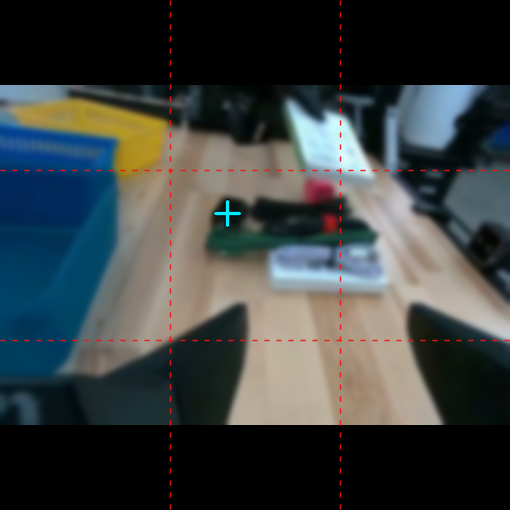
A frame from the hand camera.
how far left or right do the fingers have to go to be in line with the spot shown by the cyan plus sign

Left 3.8 inches

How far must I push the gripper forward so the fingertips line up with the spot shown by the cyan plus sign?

10.2 inches

